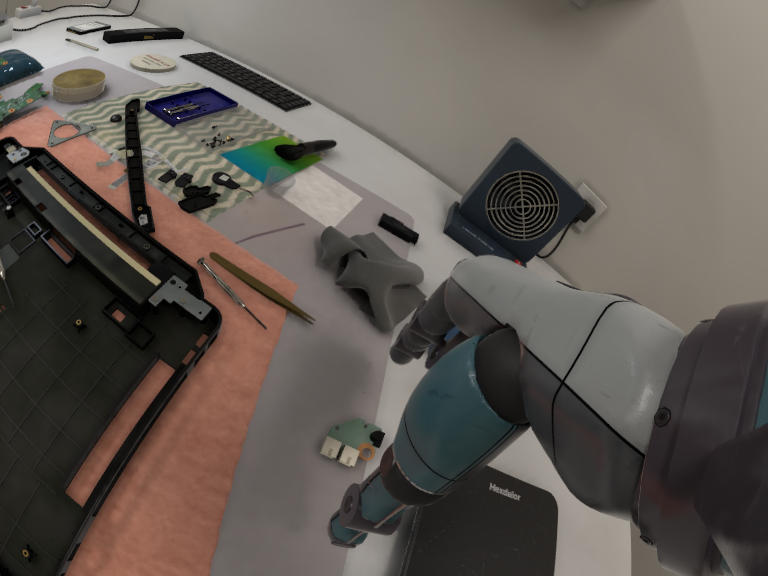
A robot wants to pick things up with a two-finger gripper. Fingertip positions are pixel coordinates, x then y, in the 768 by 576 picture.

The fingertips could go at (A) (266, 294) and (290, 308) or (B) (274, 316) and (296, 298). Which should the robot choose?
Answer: B

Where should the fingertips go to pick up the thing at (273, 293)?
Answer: [[261, 307], [281, 285]]

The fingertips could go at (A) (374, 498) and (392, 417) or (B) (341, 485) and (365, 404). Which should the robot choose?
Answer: B

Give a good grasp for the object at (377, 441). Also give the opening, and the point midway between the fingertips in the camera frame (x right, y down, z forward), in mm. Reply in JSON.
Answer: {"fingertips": [[337, 490], [365, 399]], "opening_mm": 81, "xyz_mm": [-24, 115, 236]}

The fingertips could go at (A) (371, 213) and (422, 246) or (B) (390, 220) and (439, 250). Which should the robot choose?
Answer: A

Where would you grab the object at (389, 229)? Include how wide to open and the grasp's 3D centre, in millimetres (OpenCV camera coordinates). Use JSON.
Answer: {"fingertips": [[382, 210], [410, 255]], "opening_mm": 83, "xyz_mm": [16, -76, 454]}

